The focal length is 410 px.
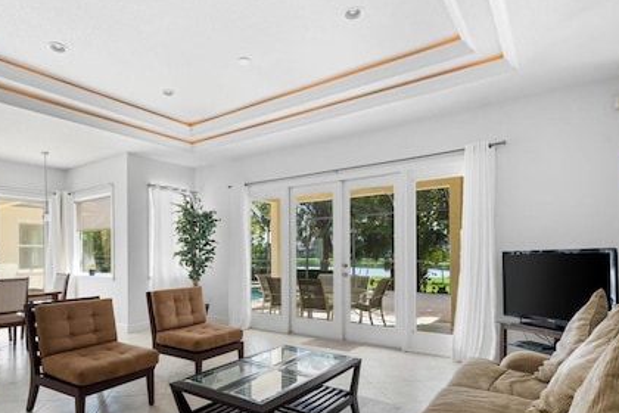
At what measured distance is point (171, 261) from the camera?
6.52 meters

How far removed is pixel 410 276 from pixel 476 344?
40.5 inches

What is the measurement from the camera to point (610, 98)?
4101mm

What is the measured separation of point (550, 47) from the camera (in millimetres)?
3506

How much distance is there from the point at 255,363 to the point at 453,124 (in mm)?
3401

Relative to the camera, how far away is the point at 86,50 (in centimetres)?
350

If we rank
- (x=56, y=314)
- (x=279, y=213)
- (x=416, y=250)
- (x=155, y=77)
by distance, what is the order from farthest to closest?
1. (x=279, y=213)
2. (x=416, y=250)
3. (x=155, y=77)
4. (x=56, y=314)

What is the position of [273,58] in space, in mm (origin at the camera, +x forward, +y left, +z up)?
(3882, 357, 1327)

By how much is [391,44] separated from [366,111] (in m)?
0.93

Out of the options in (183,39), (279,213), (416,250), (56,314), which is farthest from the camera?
(279,213)

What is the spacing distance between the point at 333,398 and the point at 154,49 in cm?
316

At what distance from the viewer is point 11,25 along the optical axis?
3.06m

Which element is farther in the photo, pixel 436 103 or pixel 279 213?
pixel 279 213

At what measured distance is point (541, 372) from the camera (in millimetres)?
2447

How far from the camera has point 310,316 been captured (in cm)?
576

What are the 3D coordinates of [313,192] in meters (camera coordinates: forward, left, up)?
(5.88, -0.02, 0.17)

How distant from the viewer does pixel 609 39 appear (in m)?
3.42

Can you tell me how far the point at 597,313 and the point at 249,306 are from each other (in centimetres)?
470

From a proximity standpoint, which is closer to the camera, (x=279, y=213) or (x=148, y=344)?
(x=148, y=344)

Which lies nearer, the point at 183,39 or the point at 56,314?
the point at 56,314

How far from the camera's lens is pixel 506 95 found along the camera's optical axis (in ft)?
14.5

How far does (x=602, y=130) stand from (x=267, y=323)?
15.0 feet

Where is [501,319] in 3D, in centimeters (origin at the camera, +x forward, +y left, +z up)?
(432, -192, -117)
